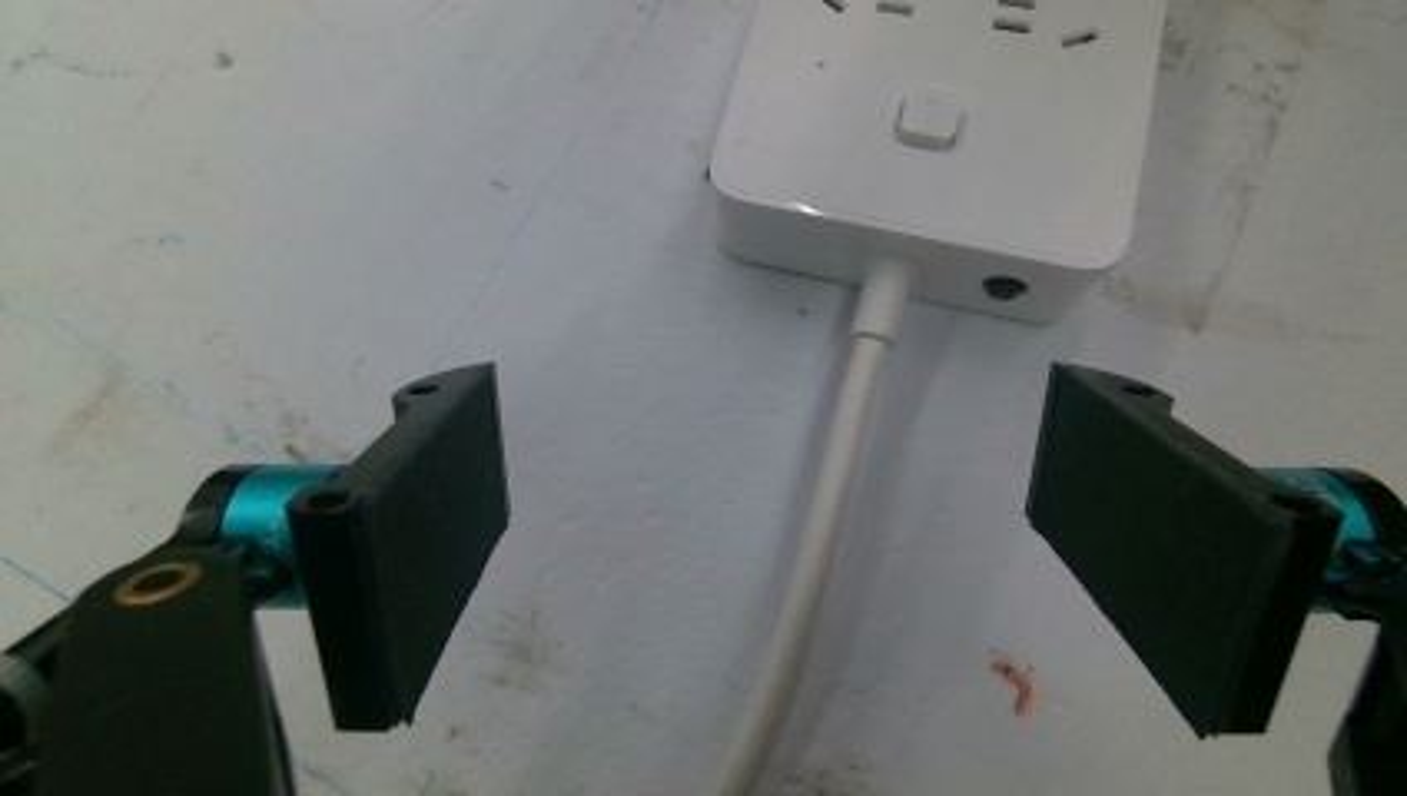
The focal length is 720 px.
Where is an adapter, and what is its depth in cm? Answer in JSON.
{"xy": [934, 131], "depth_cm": 14.7}
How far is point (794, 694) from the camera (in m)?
0.151
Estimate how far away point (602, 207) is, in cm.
18.7
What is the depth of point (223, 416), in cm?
18.4
